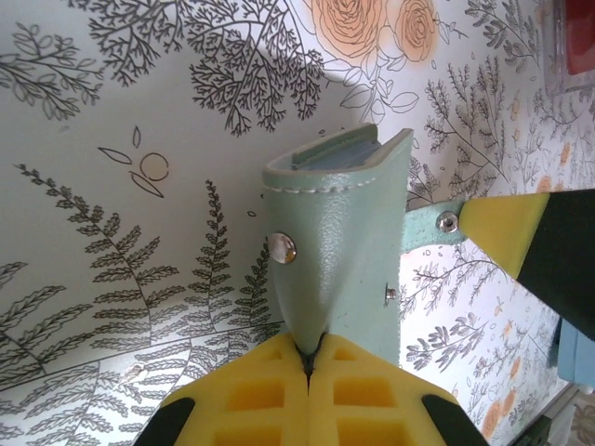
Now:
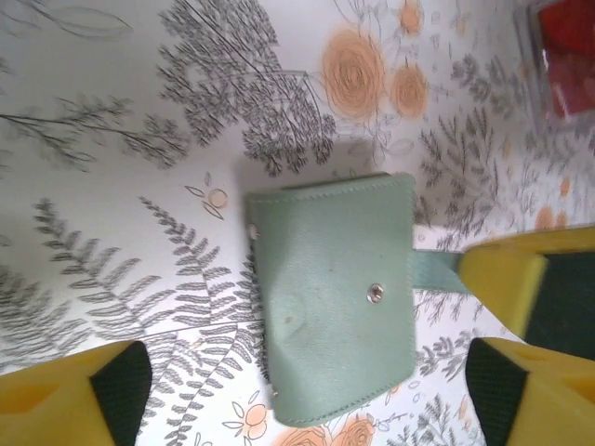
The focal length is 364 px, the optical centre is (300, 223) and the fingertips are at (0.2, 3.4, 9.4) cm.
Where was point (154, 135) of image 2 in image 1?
[36, 61]
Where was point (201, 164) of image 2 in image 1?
[124, 115]
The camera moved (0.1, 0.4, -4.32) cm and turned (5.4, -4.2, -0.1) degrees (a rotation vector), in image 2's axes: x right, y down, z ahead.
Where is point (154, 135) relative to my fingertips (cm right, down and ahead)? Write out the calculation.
Same point in image 1: (36, 61)
Lens distortion: small
With the camera's turn undone = (36, 61) rotated by (-5.4, 4.2, 0.1) degrees = (83, 107)
Shift in x = 83 - 154 = -71 px
Pixels from centre = 83 - 300 = -217 px
Depth = (focal length · move right - pixels from centre · move ahead) / shift = (364 · 0.1 - (-217) · (-4.32)) / (-71) = (36.4 - 937.44) / (-71) = -901.04 / (-71) = 12.7 cm
Right of the camera = (x - centre x) · depth / focal length = (154 - 300) · 12.7 / 364 = -5.1 cm
Down from the camera = (y - centre y) · depth / focal length = (135 - 223) · 12.7 / 364 = -3.1 cm
From the fingertips = (right, down, depth) - fingertips = (-5.1, -3.1, 12.7) - (0.2, 3.4, 9.4) = (-5.3, -6.5, 3.3) cm
Is that point where the fingertips would close? no
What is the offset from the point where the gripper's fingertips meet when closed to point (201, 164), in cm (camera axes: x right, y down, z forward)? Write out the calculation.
Same point in image 1: (124, 115)
Lens distortion: small
With the camera's turn undone = (124, 115) rotated by (-5.4, 4.2, 0.1) degrees = (160, 154)
Shift in x = 160 - 201 = -41 px
Pixels from centre = 160 - 300 = -140 px
Depth = (focal length · move right - pixels from centre · move ahead) / shift = (364 · 0.1 - (-140) · (-4.32)) / (-41) = (36.4 - 604.8) / (-41) = -568.4 / (-41) = 13.9 cm
Right of the camera = (x - centre x) · depth / focal length = (201 - 300) · 13.9 / 364 = -3.8 cm
Down from the camera = (y - centre y) · depth / focal length = (164 - 223) · 13.9 / 364 = -2.3 cm
From the fingertips = (right, down, depth) - fingertips = (-3.8, -2.3, 13.9) - (0.2, 3.4, 9.4) = (-4.0, -5.7, 4.5) cm
Is that point where the fingertips would close? no
